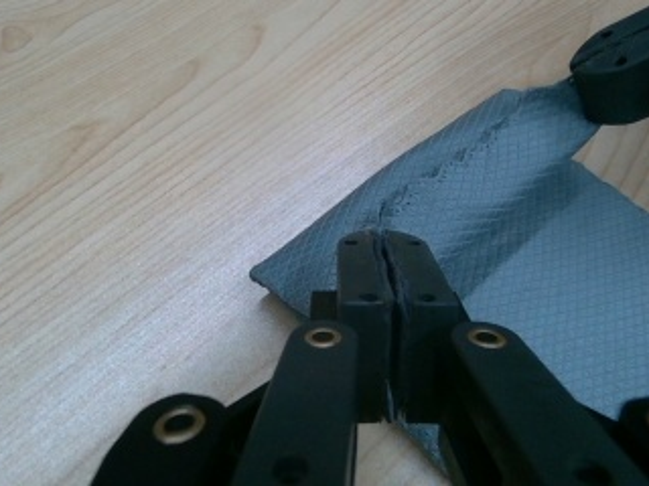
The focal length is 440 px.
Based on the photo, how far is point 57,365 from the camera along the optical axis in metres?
0.126

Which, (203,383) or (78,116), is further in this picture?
(78,116)

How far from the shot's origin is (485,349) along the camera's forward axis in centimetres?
6.6

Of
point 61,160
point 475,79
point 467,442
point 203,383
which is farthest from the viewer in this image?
point 475,79

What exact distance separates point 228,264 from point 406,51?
0.122 m

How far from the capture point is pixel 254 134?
0.165 metres

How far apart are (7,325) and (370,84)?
151mm

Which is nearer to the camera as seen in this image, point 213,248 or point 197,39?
point 213,248

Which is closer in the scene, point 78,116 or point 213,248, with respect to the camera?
point 213,248

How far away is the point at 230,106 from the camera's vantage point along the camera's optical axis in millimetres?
171

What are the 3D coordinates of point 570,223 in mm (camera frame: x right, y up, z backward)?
(85, 7, -150)

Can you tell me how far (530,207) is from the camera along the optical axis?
14.9 cm

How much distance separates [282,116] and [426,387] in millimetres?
125

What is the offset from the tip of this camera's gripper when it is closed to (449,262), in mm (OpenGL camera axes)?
(22, 2, -9)

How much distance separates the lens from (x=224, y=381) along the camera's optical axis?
12.6 centimetres

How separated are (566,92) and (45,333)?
0.541 ft

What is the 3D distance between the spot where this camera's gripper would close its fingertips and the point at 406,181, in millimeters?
27

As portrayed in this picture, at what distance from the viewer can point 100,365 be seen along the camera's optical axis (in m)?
0.126

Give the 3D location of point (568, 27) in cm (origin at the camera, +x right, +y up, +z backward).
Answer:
(11.5, 10.2, -20.3)

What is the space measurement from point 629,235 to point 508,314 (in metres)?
0.063

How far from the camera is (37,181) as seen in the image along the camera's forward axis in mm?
152

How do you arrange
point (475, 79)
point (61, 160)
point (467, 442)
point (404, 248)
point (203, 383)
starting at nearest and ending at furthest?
point (467, 442)
point (404, 248)
point (203, 383)
point (61, 160)
point (475, 79)

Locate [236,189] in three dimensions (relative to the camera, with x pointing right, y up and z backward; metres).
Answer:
(-0.031, 0.019, -0.155)

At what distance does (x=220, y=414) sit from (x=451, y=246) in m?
0.075

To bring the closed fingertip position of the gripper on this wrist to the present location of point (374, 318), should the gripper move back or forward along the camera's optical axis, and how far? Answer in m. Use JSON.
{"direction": "back", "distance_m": 0.037}

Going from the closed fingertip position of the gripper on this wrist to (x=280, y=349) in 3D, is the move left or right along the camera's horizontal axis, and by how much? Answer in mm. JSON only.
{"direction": "left", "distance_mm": 25}

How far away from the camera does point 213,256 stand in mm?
143
